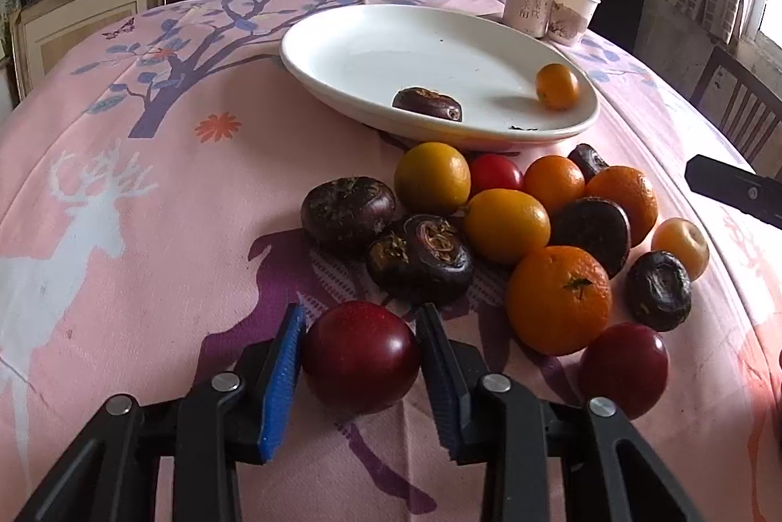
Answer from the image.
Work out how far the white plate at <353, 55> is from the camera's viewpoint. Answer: ~29.3 centimetres
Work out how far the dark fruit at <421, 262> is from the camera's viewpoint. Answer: ~13.7 centimetres
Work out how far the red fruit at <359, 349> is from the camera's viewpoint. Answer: ~9.9 centimetres
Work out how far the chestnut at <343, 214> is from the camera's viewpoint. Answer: ~15.1 centimetres
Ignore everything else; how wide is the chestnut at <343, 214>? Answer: ~3.9 centimetres
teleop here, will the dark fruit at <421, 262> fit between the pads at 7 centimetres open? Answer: yes
